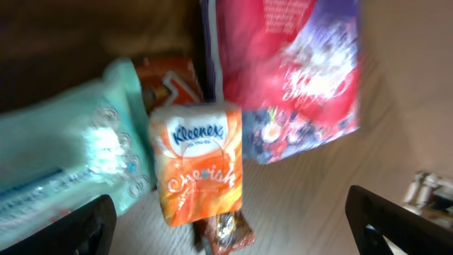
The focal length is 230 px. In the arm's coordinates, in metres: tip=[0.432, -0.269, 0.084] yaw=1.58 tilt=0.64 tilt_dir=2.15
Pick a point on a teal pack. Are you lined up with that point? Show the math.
Teal pack: pixel (76, 155)
Going straight down, the gripper lands at: (183, 180)
Offset right in the picture ≈ -0.052 m
Offset up in the picture ≈ 0.019 m
Picture right, in the arm's axes = (cos(yaw), sin(yaw)) = (cos(1.58), sin(1.58)) = (-0.009, 1.000)
Picture up, in the arm's axes = (-sin(yaw), cos(yaw)) = (-1.000, -0.009)
Move = offset right × picture right + offset up × picture up = -0.052 × (-0.009, 1.000) + 0.019 × (-1.000, -0.009) = (-0.019, -0.052) m
Goal = tip + move = (0.432, -0.269) + (-0.019, -0.052) = (0.413, -0.321) m
Length of the move = √((-0.019)² + (-0.052)²) = 0.055 m
Lined up (within 0.02 m)? 0.055 ≥ 0.02, so no
